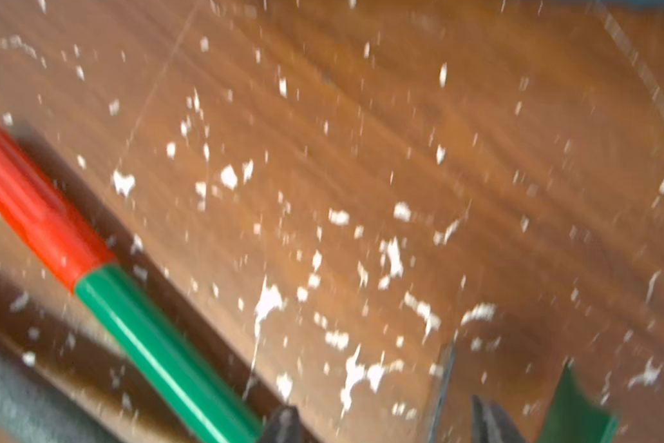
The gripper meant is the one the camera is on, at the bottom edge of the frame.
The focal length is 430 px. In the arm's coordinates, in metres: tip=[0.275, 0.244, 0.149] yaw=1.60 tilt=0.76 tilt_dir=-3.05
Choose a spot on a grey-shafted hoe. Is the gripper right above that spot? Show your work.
Grey-shafted hoe: at (38, 413)
Spot straight below the gripper: (402, 375)
Gap right in the picture ~ -0.152 m
Gap up in the picture ~ -0.012 m
Picture right, in the arm's axes = (cos(yaw), sin(yaw)) = (cos(1.60), sin(1.60)) = (-0.029, 1.000)
Picture up, in the arm's axes = (-sin(yaw), cos(yaw)) = (-1.000, -0.029)
Move = gap right * picture right + gap up * picture up = -0.152 * (-0.029, 1.000) + (-0.012) * (-1.000, -0.029) = (0.016, -0.152) m
New position = tip + move = (0.275, 0.244) + (0.016, -0.152) = (0.291, 0.092) m
Length of the move = sqrt(0.016**2 + (-0.152)**2) = 0.153 m
Lined up (within 0.02 m)? 0.153 >= 0.02, so no
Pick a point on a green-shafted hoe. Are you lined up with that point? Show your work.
Green-shafted hoe: at (172, 365)
Spot straight below the gripper: (402, 375)
Gap right in the picture ~ -0.105 m
Gap up in the picture ~ 0.005 m
Picture right, in the arm's axes = (cos(yaw), sin(yaw)) = (cos(1.60), sin(1.60)) = (-0.029, 1.000)
Picture up, in the arm's axes = (-sin(yaw), cos(yaw)) = (-1.000, -0.029)
Move = gap right * picture right + gap up * picture up = -0.105 * (-0.029, 1.000) + 0.005 * (-1.000, -0.029) = (-0.002, -0.105) m
New position = tip + move = (0.275, 0.244) + (-0.002, -0.105) = (0.273, 0.139) m
Length of the move = sqrt((-0.002)**2 + (-0.105)**2) = 0.105 m
Lined up (within 0.02 m)? 0.105 >= 0.02, so no
